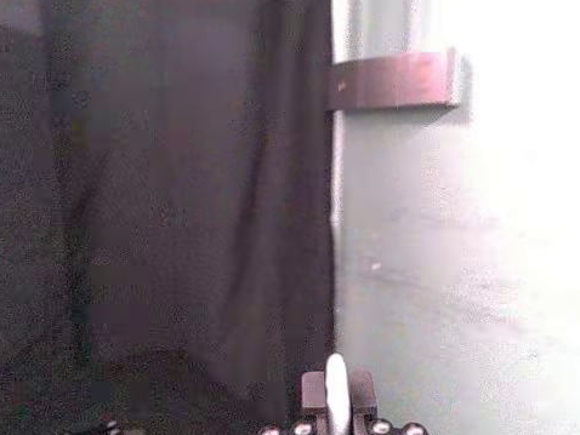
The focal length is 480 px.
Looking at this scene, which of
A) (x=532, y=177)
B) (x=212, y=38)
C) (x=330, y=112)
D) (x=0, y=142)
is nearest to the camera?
(x=532, y=177)

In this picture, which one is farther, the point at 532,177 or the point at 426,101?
the point at 426,101

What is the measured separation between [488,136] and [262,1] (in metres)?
0.474

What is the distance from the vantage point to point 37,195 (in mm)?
768

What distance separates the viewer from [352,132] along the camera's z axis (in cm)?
92.9

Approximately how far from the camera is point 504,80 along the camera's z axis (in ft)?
2.277

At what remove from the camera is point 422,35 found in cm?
78.9

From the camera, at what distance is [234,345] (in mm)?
976

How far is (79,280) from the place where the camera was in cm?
83.3

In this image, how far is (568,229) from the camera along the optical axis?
64.5 cm

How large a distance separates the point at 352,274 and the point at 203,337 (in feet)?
1.059

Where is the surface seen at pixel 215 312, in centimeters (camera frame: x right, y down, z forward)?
(-14.7, 18.7, 95.5)

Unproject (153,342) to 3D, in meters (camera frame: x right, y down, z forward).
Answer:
(-0.261, 0.239, 0.925)

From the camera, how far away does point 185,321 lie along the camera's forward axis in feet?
3.104

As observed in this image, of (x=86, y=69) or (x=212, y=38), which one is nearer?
(x=86, y=69)

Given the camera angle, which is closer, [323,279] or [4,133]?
[4,133]

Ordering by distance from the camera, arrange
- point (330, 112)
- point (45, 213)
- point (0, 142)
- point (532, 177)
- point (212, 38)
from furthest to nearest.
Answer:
point (330, 112) > point (212, 38) > point (45, 213) > point (0, 142) > point (532, 177)

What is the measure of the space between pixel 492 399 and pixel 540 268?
0.761 feet

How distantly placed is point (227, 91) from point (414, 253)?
45.0cm

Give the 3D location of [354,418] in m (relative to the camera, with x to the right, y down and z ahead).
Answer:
(0.019, 0.060, 0.142)

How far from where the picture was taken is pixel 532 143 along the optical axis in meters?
0.672

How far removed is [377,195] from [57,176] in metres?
0.554

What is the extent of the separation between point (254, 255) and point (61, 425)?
42.9cm
